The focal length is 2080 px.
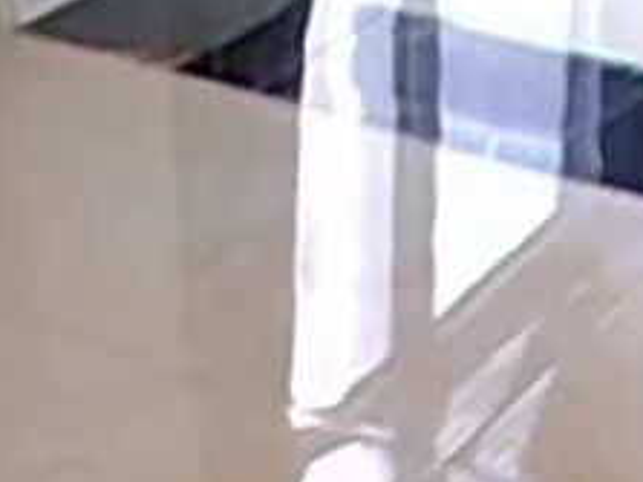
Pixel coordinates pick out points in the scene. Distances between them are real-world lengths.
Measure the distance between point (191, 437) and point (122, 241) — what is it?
26.3 cm

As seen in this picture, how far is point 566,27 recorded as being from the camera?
9.056 ft

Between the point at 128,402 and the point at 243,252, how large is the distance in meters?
0.270

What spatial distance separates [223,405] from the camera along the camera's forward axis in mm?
1477

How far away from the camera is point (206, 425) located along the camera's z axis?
1452mm

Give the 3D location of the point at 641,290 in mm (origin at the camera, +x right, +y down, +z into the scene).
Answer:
(249, 38, 1612)

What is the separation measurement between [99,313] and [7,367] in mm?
105

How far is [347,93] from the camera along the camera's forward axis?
254.5cm

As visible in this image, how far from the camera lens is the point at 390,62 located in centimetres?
260.8

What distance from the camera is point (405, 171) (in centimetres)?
277.3

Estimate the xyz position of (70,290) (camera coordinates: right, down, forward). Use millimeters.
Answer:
(-182, 36, 1539)

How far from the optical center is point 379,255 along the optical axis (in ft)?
9.234

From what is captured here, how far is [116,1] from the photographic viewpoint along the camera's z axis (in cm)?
204.3

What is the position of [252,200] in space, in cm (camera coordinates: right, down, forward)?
(-5.8, -3.4, 176.6)

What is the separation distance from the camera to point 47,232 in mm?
1620
